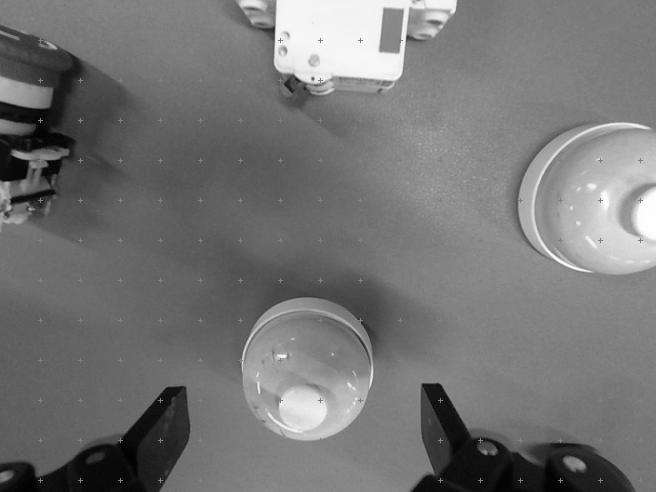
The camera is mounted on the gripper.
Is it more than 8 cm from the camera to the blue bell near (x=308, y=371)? Yes.
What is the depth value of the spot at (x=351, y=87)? About 16.1 cm.
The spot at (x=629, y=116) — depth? About 16.8 cm.
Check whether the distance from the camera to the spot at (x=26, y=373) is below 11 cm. No.
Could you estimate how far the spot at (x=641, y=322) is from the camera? About 19.0 cm.
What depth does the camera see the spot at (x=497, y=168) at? About 17.5 cm.
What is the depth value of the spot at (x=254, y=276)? About 19.1 cm.
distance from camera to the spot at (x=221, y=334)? About 20.0 cm.
